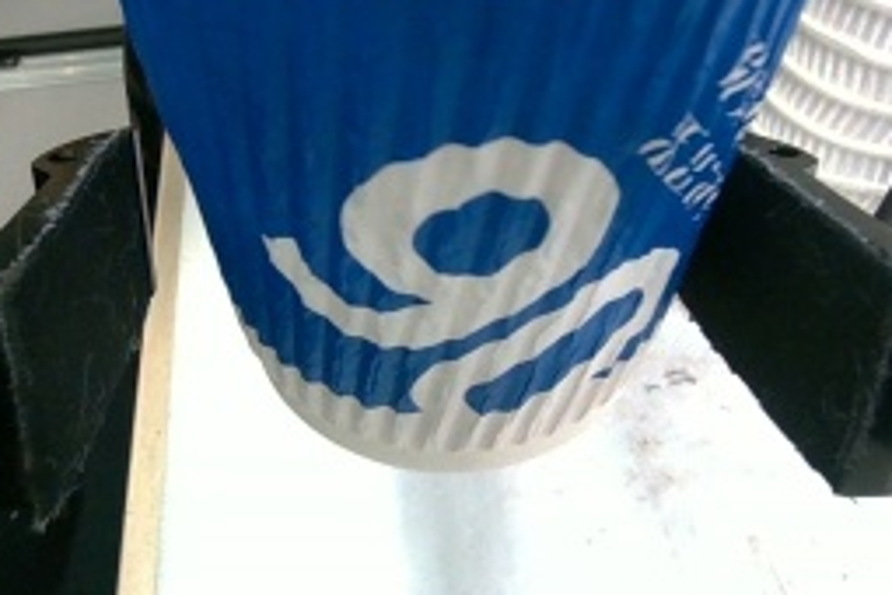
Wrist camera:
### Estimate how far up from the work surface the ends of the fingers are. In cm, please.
The tips are 13.0 cm up.

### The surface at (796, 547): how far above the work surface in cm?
It's 0.0 cm up.

